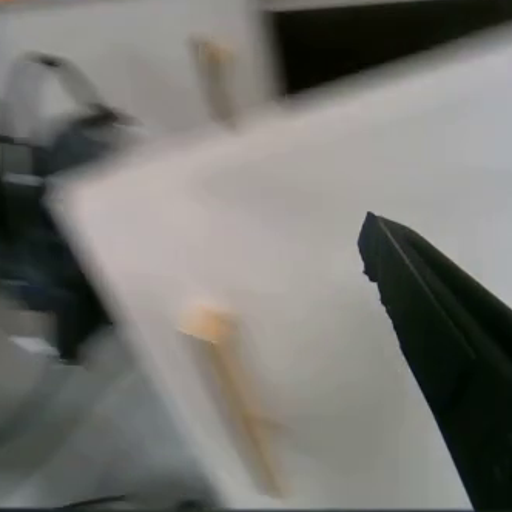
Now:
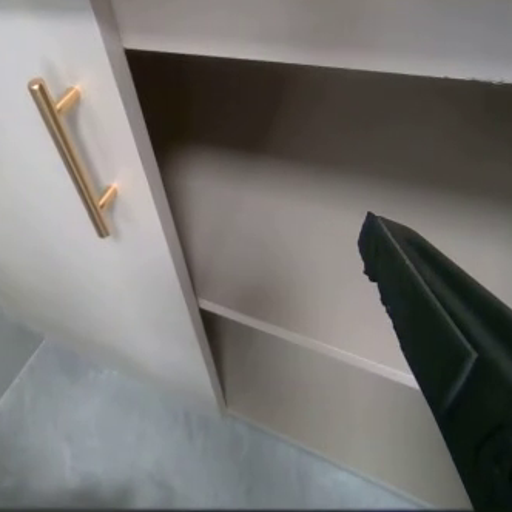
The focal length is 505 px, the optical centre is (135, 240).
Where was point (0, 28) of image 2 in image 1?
[168, 6]
